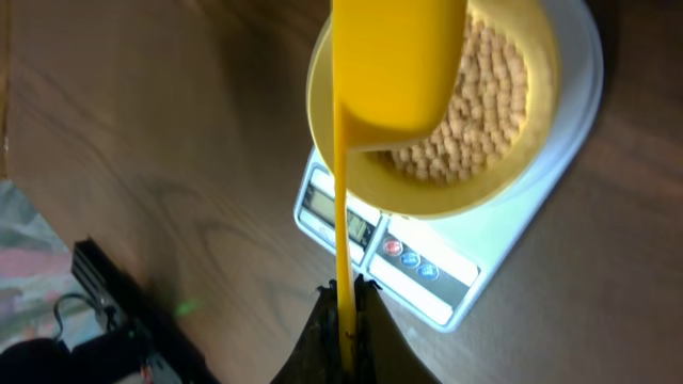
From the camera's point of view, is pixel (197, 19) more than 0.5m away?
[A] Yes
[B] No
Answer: B
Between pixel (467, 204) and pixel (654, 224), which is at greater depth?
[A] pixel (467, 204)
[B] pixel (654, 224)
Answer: B
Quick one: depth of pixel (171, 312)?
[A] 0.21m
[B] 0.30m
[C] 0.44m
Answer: C
